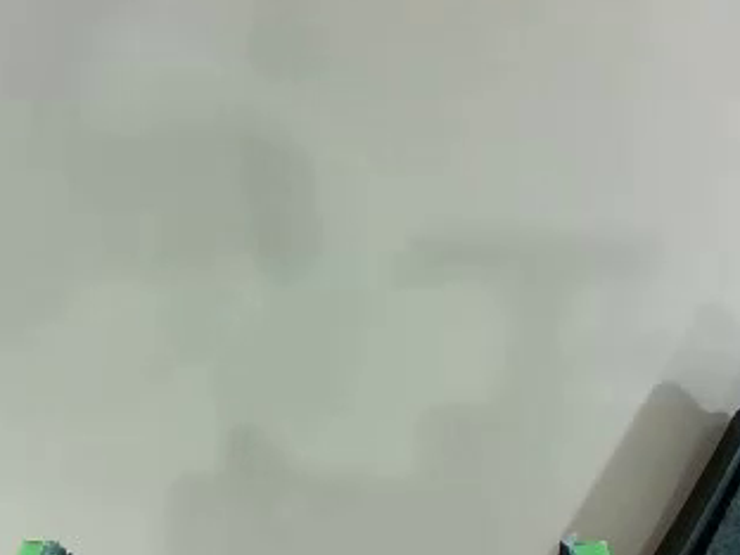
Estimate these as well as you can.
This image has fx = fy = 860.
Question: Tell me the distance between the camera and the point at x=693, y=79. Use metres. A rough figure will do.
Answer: 0.31 m

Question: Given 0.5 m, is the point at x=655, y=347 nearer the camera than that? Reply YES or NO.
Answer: YES

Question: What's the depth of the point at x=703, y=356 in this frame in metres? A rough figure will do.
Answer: 0.29 m

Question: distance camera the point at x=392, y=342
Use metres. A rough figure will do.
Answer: 0.26 m

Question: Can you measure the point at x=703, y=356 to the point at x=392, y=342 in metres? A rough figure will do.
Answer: 0.12 m

